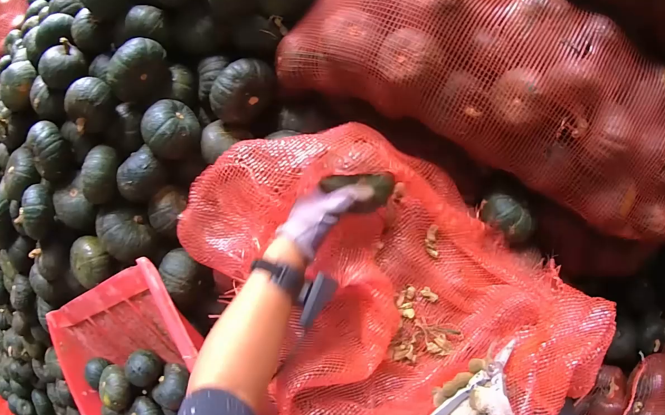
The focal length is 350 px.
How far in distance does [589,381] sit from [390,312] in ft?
1.000

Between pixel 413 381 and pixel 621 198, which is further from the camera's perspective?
pixel 413 381

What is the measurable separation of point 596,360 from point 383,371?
1.058ft

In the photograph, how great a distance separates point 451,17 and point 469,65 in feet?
0.225

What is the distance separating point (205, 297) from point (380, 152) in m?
0.437

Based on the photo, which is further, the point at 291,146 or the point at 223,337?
the point at 291,146

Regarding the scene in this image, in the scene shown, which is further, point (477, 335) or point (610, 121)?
point (477, 335)

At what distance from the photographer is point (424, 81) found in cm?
42.1

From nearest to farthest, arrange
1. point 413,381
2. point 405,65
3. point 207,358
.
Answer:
point 207,358 < point 405,65 < point 413,381

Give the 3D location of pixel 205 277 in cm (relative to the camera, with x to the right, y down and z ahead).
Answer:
(-24.5, 13.4, 62.0)

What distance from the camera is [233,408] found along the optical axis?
0.261 meters

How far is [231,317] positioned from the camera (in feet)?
1.163

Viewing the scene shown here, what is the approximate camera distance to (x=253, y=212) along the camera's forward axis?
463mm

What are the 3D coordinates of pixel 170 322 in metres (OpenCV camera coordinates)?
(-0.251, 0.175, 0.464)

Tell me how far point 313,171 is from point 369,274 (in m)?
0.149

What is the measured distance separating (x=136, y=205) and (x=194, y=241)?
141 millimetres

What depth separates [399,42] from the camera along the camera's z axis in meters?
0.411

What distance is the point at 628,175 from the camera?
335 mm

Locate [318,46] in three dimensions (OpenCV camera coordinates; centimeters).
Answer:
(-2.4, -23.8, 46.8)

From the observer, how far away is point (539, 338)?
0.385m

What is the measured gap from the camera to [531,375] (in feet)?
1.186

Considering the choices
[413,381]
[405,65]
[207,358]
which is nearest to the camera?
[207,358]

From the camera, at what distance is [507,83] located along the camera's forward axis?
1.236 ft
